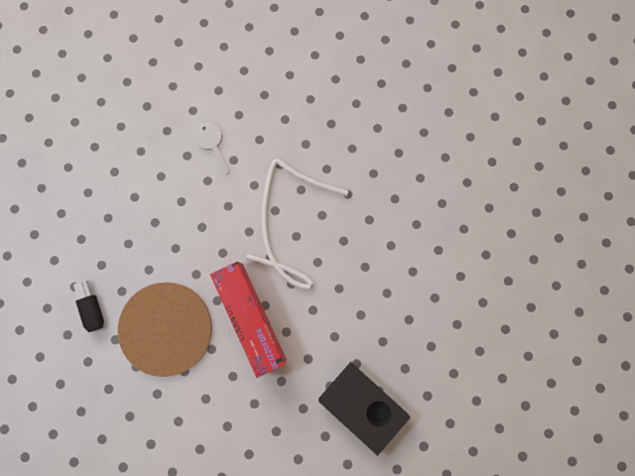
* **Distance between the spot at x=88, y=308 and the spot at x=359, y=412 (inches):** 10
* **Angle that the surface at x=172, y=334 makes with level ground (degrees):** 0
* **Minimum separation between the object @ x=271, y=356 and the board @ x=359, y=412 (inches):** 2
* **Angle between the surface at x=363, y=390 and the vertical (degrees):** 90
